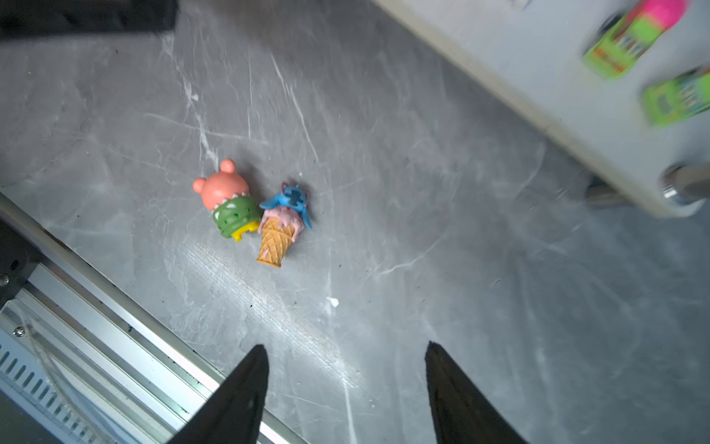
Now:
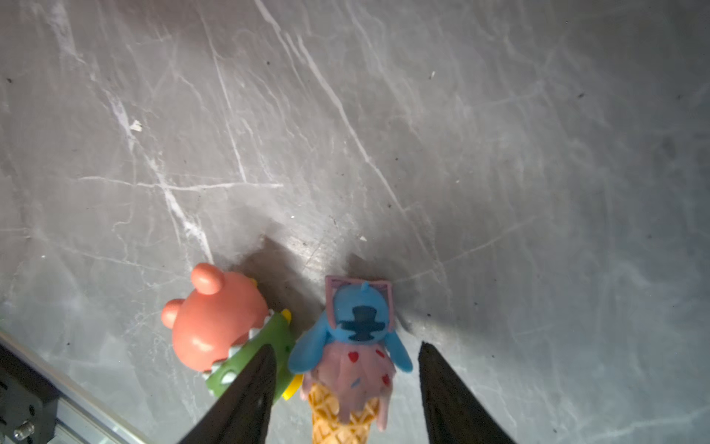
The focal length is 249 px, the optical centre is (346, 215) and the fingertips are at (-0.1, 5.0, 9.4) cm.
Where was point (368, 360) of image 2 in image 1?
[294, 212]
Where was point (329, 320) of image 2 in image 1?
[280, 194]
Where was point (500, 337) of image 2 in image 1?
[350, 225]
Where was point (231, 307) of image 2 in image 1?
[236, 180]
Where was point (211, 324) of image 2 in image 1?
[226, 185]
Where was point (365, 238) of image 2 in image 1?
[301, 173]
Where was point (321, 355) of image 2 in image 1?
[274, 206]
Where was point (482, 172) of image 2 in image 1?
[351, 155]
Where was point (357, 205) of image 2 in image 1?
[300, 159]
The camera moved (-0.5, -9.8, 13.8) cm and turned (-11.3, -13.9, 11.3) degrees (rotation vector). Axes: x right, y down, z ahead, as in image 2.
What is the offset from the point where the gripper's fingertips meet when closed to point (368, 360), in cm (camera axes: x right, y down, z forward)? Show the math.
Match in image 1: (294, 212)
Lens distortion: small
Corrected for the turn = (294, 212) rotated by (11.3, 13.9, -11.3) degrees = (350, 167)
Parallax in y = 167 − 360 = -193 px
Pixels from centre = 167 − 215 = -48 px
Depth = (focal length × move down − pixels from centre × move ahead) / parallax = (249 × (-9.8) − (-48) × 13.8) / (-193) = (-2440.2 − (-662.4)) / (-193) = -1777.8 / (-193) = 9.2 cm
Right of the camera ≈ 0.8 cm
Down from the camera ≈ 5.0 cm
Offset = (right, down, depth) − fingertips = (0.8, 5.0, 9.2) − (-0.1, 5.0, 9.4) = (0.9, 0.0, -0.2) cm
If I closed now, would that point be between the fingertips? yes
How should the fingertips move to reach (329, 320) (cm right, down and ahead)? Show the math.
Match in image 1: (280, 194)
Lens distortion: small
Corrected for the turn = (280, 194) rotated by (11.3, 13.9, -11.3) degrees = (333, 152)
Parallax in y = 152 − 320 = -168 px
Pixels from centre = 152 − 215 = -63 px
Depth = (focal length × move down − pixels from centre × move ahead) / parallax = (249 × (-9.8) − (-63) × 13.8) / (-168) = (-2440.2 − (-869.4)) / (-168) = -1570.8 / (-168) = 9.3 cm
Right of the camera ≈ -0.6 cm
Down from the camera ≈ 3.7 cm
Offset = (right, down, depth) − fingertips = (-0.6, 3.7, 9.3) − (-0.1, 5.0, 9.4) = (-0.5, -1.3, -0.1) cm
If I closed now, would that point be between the fingertips? maybe
